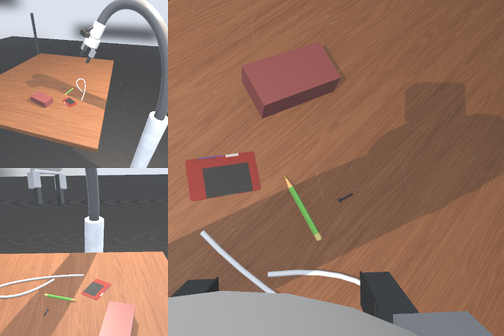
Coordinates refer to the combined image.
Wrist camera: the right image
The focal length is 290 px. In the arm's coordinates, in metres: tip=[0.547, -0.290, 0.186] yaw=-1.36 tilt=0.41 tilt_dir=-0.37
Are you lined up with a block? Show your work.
Block: at (289, 78)
Spot straight below the gripper: (258, 275)
Offset right in the picture ≈ 0.035 m
Offset up in the picture ≈ 0.251 m
Picture right, in the arm's axes = (cos(yaw), sin(yaw)) = (cos(-1.36), sin(-1.36)) = (0.209, -0.978)
Picture up, in the arm's axes = (-sin(yaw), cos(yaw)) = (0.978, 0.209)
Move = offset right × picture right + offset up × picture up = 0.035 × (0.209, -0.978) + 0.251 × (0.978, 0.209) = (0.253, 0.018) m
Goal = tip + move = (0.547, -0.290) + (0.253, 0.018) = (0.800, -0.272) m
Distance to move = √(0.253² + 0.018²) = 0.254 m
Lined up (within 0.02 m)? 0.254 ≥ 0.02, so no
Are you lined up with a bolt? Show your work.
Bolt: at (340, 199)
Spot straight below the gripper: (258, 275)
Offset right in the picture ≈ 0.108 m
Offset up in the picture ≈ 0.092 m
Picture right, in the arm's axes = (cos(yaw), sin(yaw)) = (cos(-1.36), sin(-1.36)) = (0.209, -0.978)
Picture up, in the arm's axes = (-sin(yaw), cos(yaw)) = (0.978, 0.209)
Move = offset right × picture right + offset up × picture up = 0.108 × (0.209, -0.978) + 0.092 × (0.978, 0.209) = (0.113, -0.086) m
Goal = tip + move = (0.547, -0.290) + (0.113, -0.086) = (0.660, -0.376) m
Distance to move = √(0.113² + (-0.086)²) = 0.142 m
Lined up (within 0.02 m)? 0.142 ≥ 0.02, so no
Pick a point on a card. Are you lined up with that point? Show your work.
Card: at (222, 175)
Spot straight below the gripper: (258, 275)
Offset right in the picture ≈ -0.047 m
Offset up in the picture ≈ 0.121 m
Picture right, in the arm's axes = (cos(yaw), sin(yaw)) = (cos(-1.36), sin(-1.36)) = (0.209, -0.978)
Picture up, in the arm's axes = (-sin(yaw), cos(yaw)) = (0.978, 0.209)
Move = offset right × picture right + offset up × picture up = -0.047 × (0.209, -0.978) + 0.121 × (0.978, 0.209) = (0.109, 0.071) m
Goal = tip + move = (0.547, -0.290) + (0.109, 0.071) = (0.656, -0.219) m
Distance to move = √(0.109² + 0.071²) = 0.130 m
Lined up (within 0.02 m)? 0.130 ≥ 0.02, so no
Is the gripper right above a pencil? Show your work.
Pencil: at (304, 211)
Spot straight below the gripper: (258, 275)
Offset right in the picture ≈ 0.057 m
Offset up in the picture ≈ 0.076 m
Picture right, in the arm's axes = (cos(yaw), sin(yaw)) = (cos(-1.36), sin(-1.36)) = (0.209, -0.978)
Picture up, in the arm's axes = (-sin(yaw), cos(yaw)) = (0.978, 0.209)
Move = offset right × picture right + offset up × picture up = 0.057 × (0.209, -0.978) + 0.076 × (0.978, 0.209) = (0.086, -0.040) m
Goal = tip + move = (0.547, -0.290) + (0.086, -0.040) = (0.633, -0.330) m
Distance to move = √(0.086² + (-0.040)²) = 0.095 m
Lined up (within 0.02 m)? 0.095 ≥ 0.02, so no
